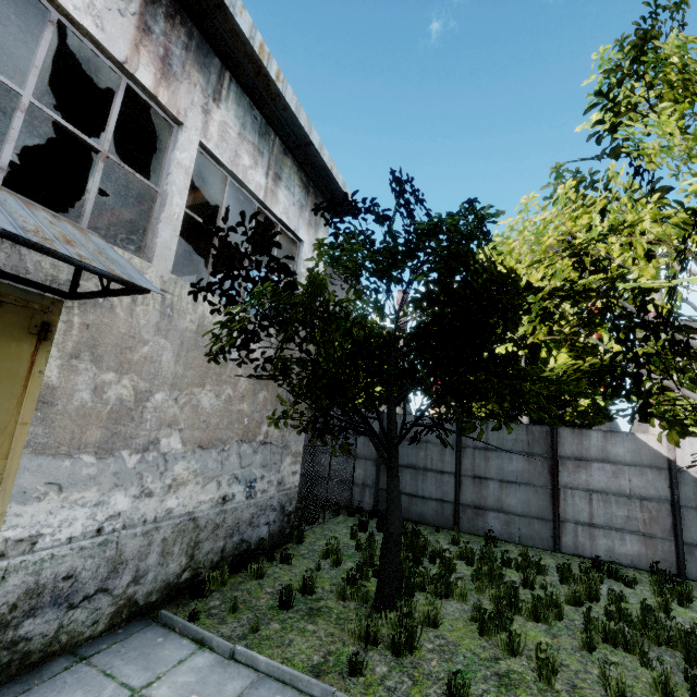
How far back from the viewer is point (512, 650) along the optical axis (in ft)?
17.4

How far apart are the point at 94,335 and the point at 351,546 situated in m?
7.99

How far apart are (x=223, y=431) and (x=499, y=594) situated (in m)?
6.36

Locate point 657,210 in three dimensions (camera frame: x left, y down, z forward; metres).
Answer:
(-3.75, -1.67, 4.23)

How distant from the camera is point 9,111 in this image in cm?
878

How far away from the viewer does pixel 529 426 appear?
448 inches

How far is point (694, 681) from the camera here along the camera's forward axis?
186 inches

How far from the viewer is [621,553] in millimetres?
9922

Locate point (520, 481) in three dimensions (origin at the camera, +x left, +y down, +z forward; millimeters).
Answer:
(-5522, 4295, 11219)

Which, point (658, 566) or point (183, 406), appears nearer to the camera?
point (183, 406)

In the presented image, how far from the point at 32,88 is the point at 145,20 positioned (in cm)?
237

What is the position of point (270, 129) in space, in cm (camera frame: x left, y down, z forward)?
(186, -523, 831)

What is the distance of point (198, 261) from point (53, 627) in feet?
35.7

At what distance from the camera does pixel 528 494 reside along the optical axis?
11.1 meters

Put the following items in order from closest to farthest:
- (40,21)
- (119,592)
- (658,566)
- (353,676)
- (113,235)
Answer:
1. (353,676)
2. (119,592)
3. (40,21)
4. (658,566)
5. (113,235)

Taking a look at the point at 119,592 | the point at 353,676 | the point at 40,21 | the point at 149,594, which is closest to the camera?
the point at 353,676

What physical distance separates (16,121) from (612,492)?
49.1 feet

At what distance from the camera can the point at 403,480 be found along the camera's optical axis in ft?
41.6

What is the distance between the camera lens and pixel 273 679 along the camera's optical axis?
4387mm

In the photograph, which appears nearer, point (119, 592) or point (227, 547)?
point (119, 592)

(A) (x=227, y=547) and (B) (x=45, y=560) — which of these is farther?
(A) (x=227, y=547)

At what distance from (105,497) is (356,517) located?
904 cm

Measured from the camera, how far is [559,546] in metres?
10.5
